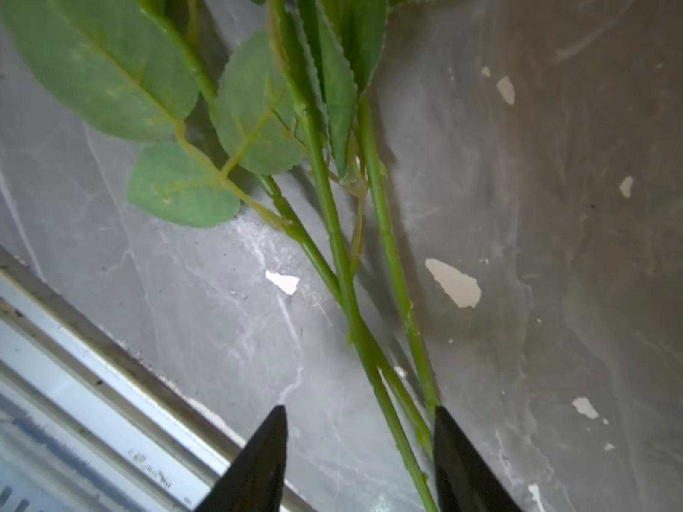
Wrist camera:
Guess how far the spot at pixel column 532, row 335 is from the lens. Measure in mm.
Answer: 113
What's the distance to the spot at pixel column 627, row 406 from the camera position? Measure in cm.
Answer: 11
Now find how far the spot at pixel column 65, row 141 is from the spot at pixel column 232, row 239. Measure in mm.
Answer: 75
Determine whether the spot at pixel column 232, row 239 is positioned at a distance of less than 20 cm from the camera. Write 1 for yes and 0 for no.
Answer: 1
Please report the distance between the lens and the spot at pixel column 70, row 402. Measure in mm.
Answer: 146
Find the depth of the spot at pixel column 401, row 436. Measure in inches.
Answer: 5
